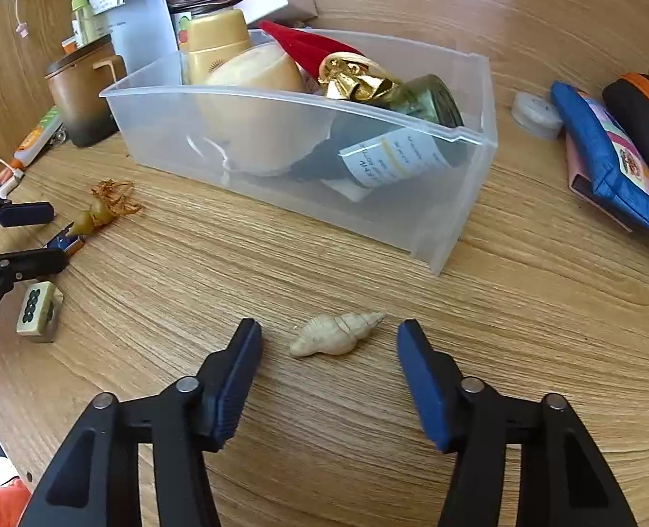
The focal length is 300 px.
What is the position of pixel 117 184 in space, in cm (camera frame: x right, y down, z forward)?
(-16.5, -6.1, 19.2)

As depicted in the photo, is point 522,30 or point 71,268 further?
point 522,30

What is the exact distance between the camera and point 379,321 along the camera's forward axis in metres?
0.12

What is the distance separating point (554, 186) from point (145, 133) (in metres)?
0.32

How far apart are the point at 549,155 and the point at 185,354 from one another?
33.9 centimetres

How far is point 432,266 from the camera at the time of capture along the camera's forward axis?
0.474 feet

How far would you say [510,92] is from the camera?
0.27m

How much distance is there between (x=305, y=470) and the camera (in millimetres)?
94

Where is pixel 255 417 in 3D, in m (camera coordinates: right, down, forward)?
(-0.028, 0.062, 0.106)

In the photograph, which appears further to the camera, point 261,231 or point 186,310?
point 261,231

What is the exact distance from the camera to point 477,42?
239mm

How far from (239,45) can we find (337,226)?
0.463 ft

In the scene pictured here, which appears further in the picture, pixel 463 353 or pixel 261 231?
pixel 261 231

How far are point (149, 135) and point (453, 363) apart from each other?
22.1 cm

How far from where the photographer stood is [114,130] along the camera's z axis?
253 millimetres

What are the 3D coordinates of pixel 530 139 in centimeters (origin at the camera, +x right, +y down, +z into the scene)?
(21.4, -12.7, 23.8)

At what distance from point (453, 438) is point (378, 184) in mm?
102

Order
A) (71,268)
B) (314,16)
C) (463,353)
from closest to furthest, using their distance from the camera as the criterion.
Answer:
(463,353) < (71,268) < (314,16)

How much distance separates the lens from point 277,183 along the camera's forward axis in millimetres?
156

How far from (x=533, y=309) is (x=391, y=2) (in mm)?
341

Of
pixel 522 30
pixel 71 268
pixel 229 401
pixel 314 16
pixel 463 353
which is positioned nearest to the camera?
pixel 229 401

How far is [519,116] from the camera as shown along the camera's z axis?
0.818 feet

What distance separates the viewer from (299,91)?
0.14 metres
